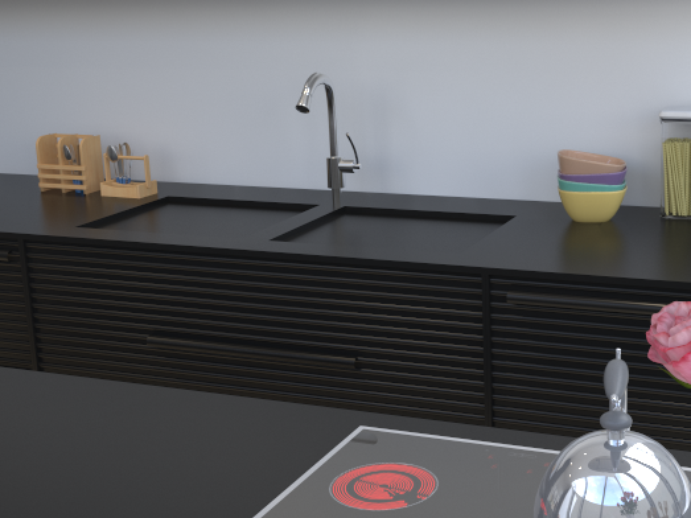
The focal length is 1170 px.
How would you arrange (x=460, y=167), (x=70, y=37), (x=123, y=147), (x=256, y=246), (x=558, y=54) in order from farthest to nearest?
(x=70, y=37), (x=123, y=147), (x=460, y=167), (x=558, y=54), (x=256, y=246)

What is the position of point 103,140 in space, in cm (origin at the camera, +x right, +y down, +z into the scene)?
(-87, -43, 434)

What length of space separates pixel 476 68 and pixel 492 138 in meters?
0.23

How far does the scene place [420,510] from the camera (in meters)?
1.64

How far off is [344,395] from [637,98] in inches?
48.9

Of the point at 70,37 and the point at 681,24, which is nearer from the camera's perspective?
the point at 681,24

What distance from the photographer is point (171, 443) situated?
6.36 ft

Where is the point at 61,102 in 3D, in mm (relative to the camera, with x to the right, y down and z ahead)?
(-1026, -571, 4384)

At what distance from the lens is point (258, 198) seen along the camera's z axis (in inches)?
153

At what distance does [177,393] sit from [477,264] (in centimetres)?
101

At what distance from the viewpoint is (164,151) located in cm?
424

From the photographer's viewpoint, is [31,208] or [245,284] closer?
[245,284]

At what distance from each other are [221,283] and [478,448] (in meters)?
1.56

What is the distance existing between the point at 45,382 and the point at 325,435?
621 mm

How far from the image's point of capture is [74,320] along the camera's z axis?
3.53 metres

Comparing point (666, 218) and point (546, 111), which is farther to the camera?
point (546, 111)

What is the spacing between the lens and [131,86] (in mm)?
4235

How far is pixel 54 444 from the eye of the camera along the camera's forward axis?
77.4 inches

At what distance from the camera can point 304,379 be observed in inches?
127

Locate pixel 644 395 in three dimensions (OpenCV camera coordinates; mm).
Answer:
(726, 334, 2804)

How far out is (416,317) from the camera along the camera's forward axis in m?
3.03

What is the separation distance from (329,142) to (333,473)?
203 centimetres

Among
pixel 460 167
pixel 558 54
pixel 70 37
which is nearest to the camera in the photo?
pixel 558 54
